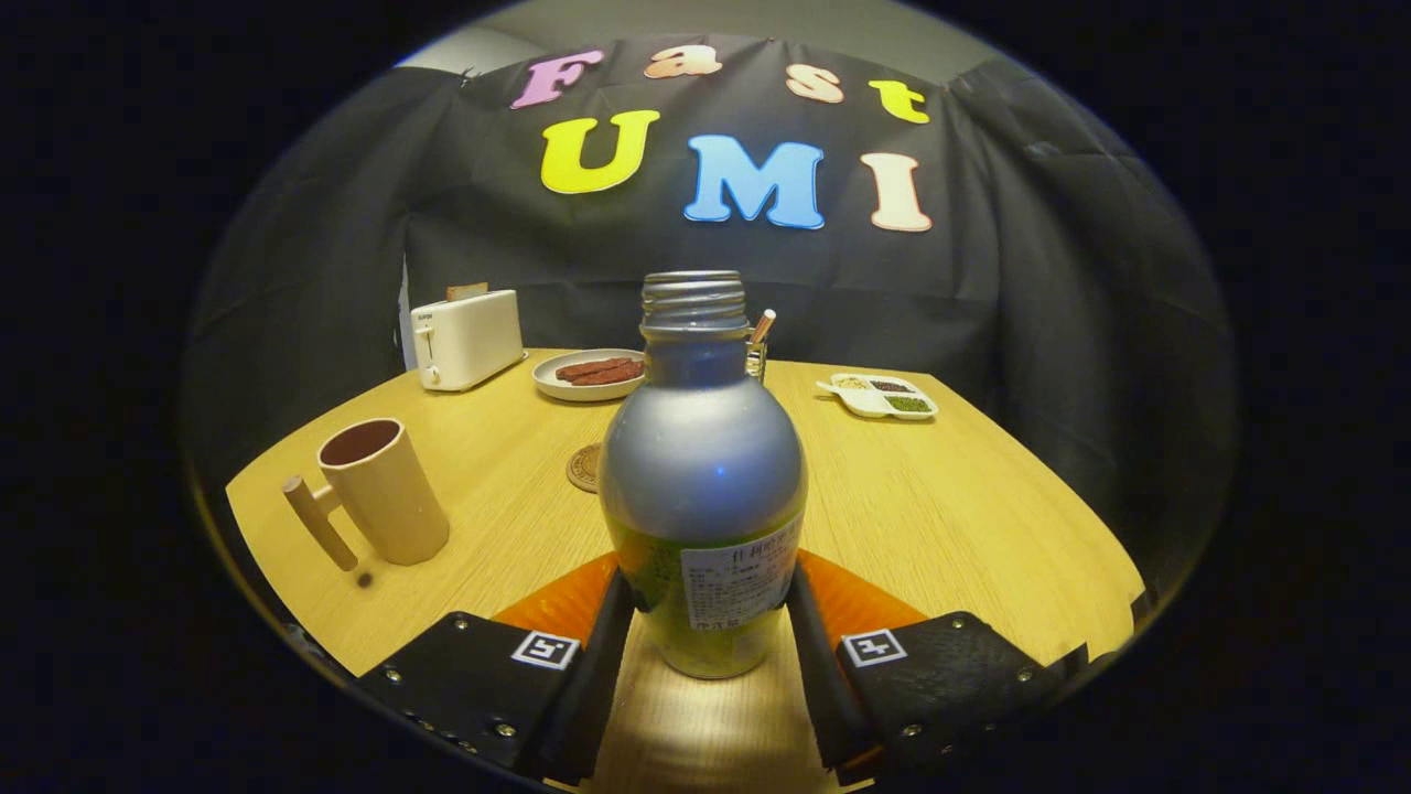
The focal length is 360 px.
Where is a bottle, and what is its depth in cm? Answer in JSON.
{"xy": [702, 478], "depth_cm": 8.1}
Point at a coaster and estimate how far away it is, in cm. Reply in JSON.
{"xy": [585, 459], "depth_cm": 33.3}
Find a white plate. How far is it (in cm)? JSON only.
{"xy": [556, 387], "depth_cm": 46.1}
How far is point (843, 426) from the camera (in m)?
0.426
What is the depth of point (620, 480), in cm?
8.7
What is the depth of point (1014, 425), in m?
0.555
